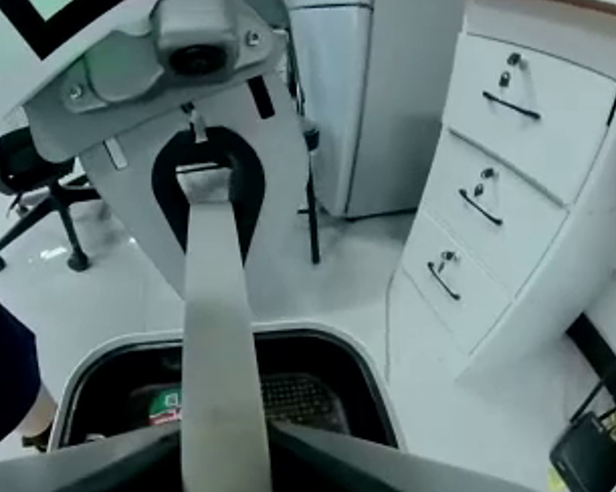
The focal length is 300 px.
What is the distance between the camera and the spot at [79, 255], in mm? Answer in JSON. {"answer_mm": 822}
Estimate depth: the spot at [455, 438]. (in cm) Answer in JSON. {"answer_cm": 58.6}
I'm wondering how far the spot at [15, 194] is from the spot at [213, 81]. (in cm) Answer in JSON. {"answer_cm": 99.0}
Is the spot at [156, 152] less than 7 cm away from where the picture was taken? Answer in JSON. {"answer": false}
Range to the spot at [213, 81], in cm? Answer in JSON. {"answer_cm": 9.9}
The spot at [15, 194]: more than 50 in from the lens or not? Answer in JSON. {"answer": false}
